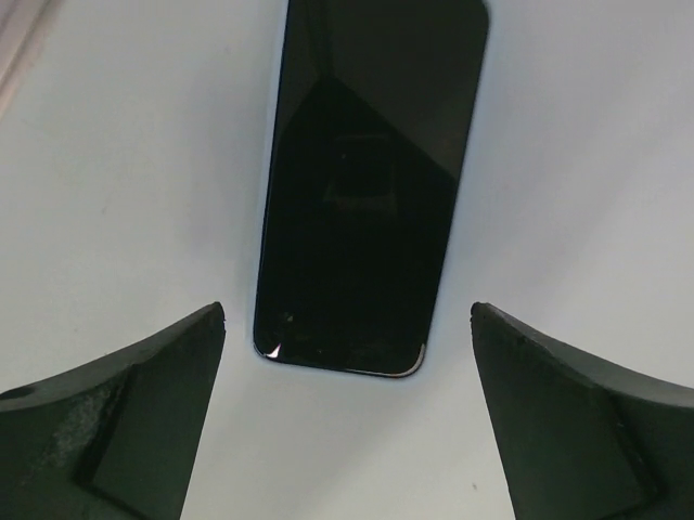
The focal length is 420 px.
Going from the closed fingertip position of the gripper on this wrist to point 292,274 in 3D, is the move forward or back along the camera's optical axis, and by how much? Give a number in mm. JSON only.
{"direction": "forward", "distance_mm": 21}

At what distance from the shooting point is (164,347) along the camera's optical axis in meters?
0.103

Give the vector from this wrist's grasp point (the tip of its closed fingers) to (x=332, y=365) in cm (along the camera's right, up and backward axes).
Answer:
(-0.6, -2.6, -3.0)

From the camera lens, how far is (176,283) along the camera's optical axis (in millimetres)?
174

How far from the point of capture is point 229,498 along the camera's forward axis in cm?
19.8

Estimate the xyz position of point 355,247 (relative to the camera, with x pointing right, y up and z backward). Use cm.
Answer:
(0.2, 0.6, -16.6)

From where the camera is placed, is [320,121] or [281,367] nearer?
[320,121]

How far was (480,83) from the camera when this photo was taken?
15.4 cm

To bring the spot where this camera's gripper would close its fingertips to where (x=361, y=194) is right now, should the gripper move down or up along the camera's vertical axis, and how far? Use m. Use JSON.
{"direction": "up", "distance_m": 0.044}

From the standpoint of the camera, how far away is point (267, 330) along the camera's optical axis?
0.578ft

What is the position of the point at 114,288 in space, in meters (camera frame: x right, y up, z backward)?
(-0.098, -0.011, -0.175)

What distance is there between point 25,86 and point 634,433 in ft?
0.693

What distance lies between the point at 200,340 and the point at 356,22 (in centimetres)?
12.0

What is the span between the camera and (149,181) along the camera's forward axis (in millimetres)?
165

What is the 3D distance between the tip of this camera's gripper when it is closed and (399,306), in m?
0.031

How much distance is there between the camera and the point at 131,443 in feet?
0.287

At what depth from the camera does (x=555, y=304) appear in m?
0.172

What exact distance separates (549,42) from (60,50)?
17.8 cm

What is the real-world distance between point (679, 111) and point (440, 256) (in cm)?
10.1

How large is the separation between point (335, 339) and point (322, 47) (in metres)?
0.112

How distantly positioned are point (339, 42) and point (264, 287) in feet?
0.316

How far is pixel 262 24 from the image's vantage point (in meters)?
0.151

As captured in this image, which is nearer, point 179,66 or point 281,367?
point 179,66

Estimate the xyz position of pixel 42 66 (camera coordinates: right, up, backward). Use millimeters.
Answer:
(-114, 73, -156)
